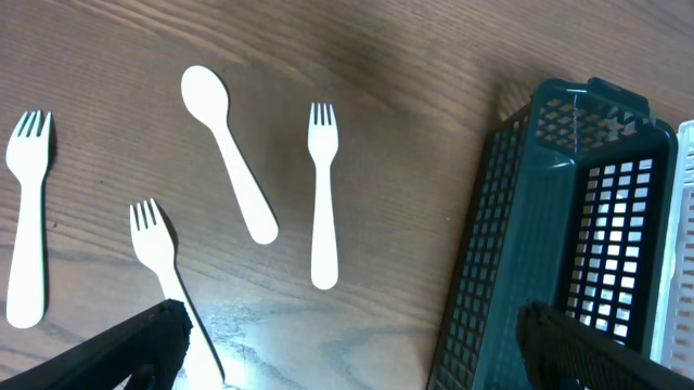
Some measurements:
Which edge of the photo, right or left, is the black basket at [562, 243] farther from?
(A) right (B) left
B
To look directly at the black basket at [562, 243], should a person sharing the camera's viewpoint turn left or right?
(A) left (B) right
B
